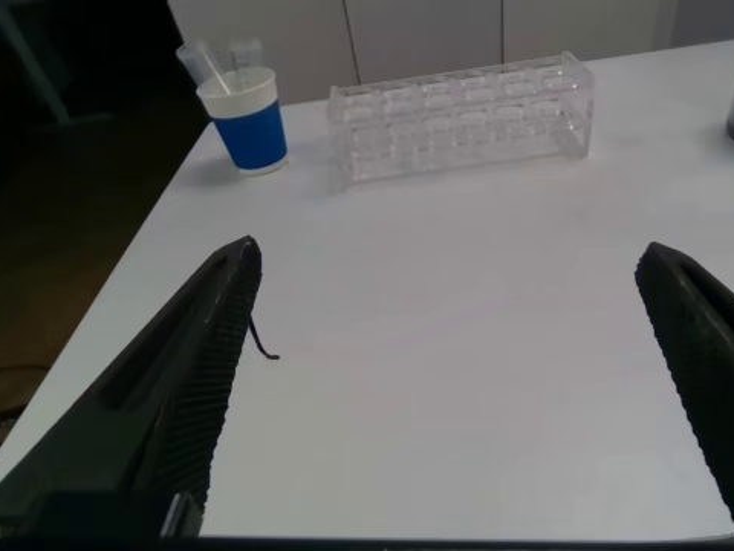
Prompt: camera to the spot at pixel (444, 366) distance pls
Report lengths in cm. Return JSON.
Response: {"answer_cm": 30.4}

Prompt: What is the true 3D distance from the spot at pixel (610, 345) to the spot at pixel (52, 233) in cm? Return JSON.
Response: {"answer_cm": 242.7}

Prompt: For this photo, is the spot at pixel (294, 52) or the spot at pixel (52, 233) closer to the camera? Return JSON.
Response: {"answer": "spot at pixel (294, 52)"}

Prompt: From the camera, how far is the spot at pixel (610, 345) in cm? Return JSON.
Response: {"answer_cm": 29.1}

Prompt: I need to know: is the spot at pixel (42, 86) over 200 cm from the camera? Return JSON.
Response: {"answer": true}

